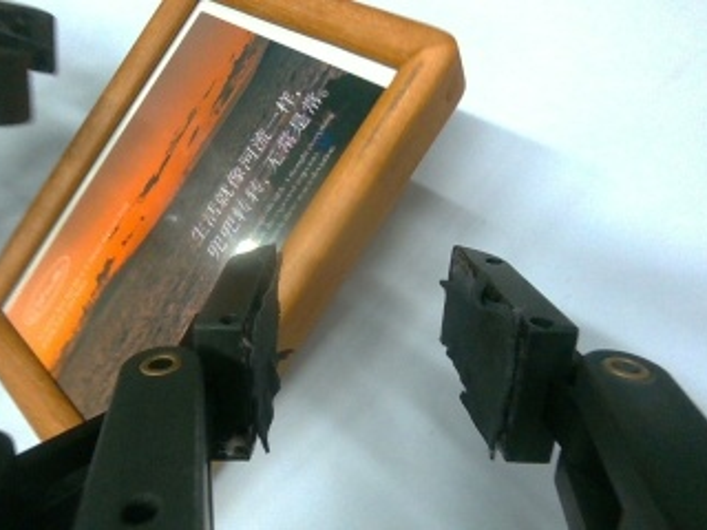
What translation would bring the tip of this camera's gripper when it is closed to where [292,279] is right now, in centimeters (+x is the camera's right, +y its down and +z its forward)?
(-1.6, -0.3, 1.8)

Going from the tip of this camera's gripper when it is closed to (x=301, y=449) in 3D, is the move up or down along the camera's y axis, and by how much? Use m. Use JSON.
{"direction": "down", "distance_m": 0.052}

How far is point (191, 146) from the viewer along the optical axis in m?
0.159

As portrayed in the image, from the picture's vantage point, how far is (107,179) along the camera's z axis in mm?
169

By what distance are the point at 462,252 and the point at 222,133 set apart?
9.5cm

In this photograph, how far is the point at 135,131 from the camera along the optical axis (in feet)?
0.556

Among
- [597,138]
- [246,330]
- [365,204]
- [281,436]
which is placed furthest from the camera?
[597,138]

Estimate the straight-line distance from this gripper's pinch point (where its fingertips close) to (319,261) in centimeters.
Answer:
2.2

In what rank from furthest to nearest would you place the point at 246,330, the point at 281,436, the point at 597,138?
the point at 597,138 → the point at 281,436 → the point at 246,330

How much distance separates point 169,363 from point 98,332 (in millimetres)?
102

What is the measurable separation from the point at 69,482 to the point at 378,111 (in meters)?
0.111

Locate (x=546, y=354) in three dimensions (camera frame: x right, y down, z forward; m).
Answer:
(0.028, 0.013, 0.074)

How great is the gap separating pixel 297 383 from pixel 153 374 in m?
0.098

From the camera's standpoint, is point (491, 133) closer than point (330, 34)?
No

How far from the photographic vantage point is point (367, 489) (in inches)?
5.62

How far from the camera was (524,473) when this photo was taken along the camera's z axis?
5.46 inches

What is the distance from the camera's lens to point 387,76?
138mm

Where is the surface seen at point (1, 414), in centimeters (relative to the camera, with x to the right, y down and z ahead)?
(-13.6, 5.8, 17.4)

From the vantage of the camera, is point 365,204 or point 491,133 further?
point 491,133

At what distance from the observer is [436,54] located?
0.425 feet

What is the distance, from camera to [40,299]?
0.166 metres

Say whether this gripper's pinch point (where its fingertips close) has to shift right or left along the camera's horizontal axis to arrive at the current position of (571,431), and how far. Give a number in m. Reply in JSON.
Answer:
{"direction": "right", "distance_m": 0.031}

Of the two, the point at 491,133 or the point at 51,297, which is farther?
the point at 491,133

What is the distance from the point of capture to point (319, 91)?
0.146 meters

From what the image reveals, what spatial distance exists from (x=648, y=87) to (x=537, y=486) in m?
0.151

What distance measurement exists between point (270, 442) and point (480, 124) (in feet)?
0.469

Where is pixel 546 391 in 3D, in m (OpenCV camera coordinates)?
(0.029, 0.019, 0.076)
